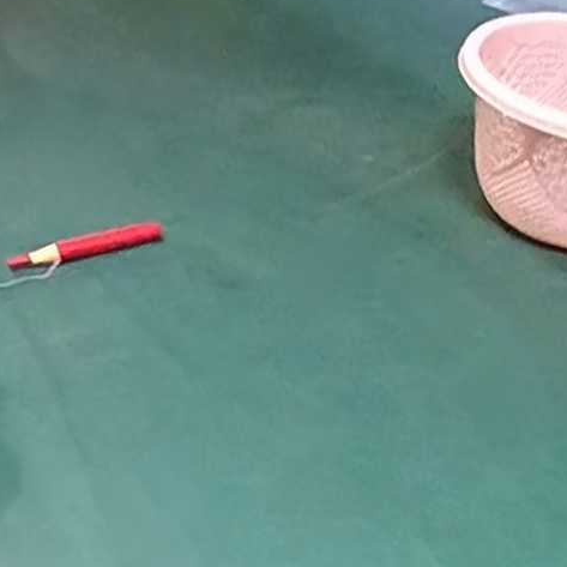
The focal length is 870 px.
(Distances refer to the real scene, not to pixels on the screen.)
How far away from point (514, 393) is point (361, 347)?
0.243 feet

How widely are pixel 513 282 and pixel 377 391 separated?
11.3cm

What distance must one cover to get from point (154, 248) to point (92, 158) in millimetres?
78

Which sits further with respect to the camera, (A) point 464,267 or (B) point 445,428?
(A) point 464,267

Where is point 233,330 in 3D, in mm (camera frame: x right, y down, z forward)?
(-23, 22, 411)

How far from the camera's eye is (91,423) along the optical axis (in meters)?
0.36

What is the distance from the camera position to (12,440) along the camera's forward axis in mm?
353

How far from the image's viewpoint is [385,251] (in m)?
0.47

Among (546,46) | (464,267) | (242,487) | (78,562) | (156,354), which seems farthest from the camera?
(546,46)

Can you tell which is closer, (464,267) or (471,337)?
(471,337)

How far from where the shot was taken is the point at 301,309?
0.43 meters

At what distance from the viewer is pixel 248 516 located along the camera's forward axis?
32.8 centimetres

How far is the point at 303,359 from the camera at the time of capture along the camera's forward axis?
0.40m

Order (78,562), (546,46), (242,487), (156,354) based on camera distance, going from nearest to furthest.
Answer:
(78,562), (242,487), (156,354), (546,46)

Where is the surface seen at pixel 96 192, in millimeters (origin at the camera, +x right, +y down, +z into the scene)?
(-97, -47, 482)

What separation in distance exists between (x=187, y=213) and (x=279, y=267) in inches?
2.54

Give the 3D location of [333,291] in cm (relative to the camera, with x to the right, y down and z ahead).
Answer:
(2.6, 0.4, 44.2)

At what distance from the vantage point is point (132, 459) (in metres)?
0.35

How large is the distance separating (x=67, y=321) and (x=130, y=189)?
0.11m

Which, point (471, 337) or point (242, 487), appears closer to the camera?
point (242, 487)

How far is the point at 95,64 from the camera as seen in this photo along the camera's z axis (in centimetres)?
61.1

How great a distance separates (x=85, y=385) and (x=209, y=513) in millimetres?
88

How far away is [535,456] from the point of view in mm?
351
